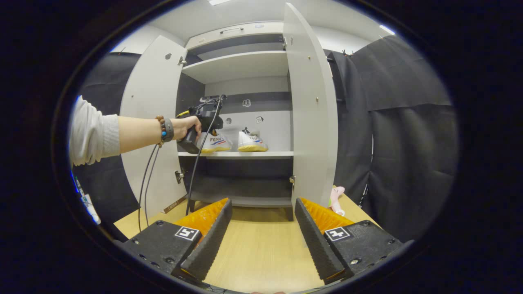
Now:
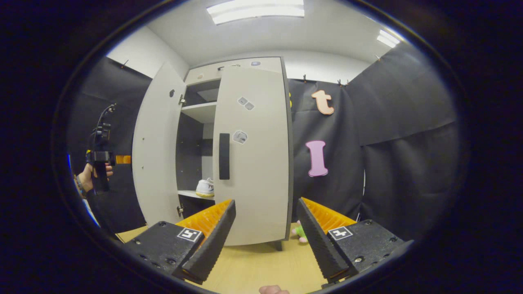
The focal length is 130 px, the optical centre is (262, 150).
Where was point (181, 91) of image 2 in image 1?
[180, 54]
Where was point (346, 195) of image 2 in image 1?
[355, 161]
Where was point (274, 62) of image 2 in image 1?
[278, 25]
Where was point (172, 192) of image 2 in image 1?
[171, 155]
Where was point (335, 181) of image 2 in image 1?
[344, 144]
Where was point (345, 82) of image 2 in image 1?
[350, 53]
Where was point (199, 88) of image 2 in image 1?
[200, 51]
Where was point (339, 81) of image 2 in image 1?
[344, 51]
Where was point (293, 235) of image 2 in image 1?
hidden
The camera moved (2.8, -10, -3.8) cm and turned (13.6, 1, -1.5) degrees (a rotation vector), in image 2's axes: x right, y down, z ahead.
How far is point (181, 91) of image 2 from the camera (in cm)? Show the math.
In image 1: (180, 54)
Lens distortion: too large to triangulate
Depth ~ 50.1 cm
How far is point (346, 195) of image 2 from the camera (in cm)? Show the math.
In image 1: (355, 161)
Lens distortion: too large to triangulate
Depth ~ 84.7 cm
